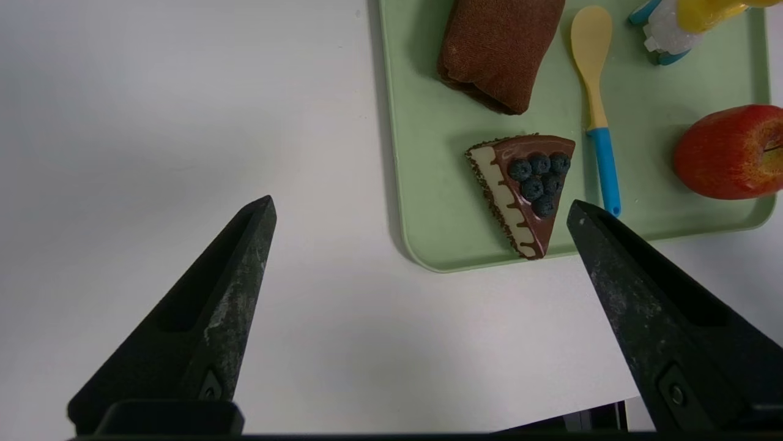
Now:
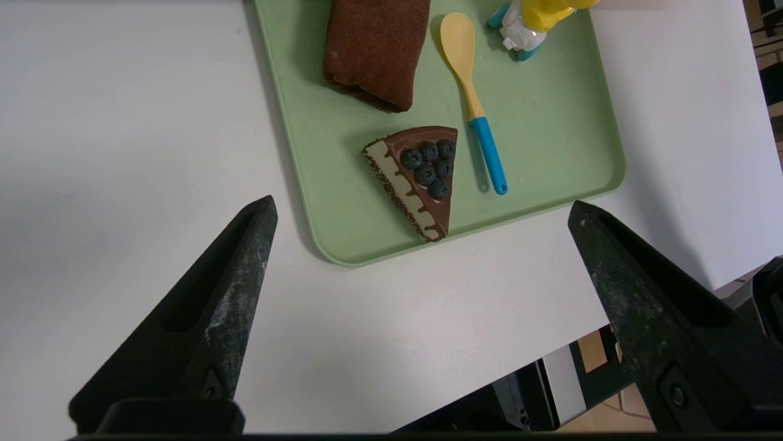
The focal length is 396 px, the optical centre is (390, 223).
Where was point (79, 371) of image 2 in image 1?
hidden
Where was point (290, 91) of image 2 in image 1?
[401, 83]
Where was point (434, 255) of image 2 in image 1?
[527, 272]
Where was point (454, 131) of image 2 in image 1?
[570, 143]
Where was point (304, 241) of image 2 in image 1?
[394, 238]
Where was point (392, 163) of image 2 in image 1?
[497, 171]
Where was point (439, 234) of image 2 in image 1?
[536, 253]
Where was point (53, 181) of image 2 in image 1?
[178, 153]
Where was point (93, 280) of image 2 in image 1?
[200, 249]
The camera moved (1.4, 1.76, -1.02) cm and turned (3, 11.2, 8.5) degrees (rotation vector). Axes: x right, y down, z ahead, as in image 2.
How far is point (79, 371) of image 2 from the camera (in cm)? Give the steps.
Same point in image 1: hidden, so can't triangulate
Depth ≈ 24.4 cm
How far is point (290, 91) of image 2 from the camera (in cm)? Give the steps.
Same point in image 1: (401, 83)
Lens distortion: small
With the camera's turn undone = (401, 83) rotated by (-3, -11.2, -8.5) degrees = (304, 109)
Shift in y = 109 − 91 = 18 px
Pixels from centre = 109 − 223 = -114 px
Depth = (focal length × move down − pixels from centre × move ahead) / shift = (396 × 1.76 − (-114) × (-1.02)) / 18 = (696.96 − 116.28) / 18 = 580.68 / 18 = 32.3 cm
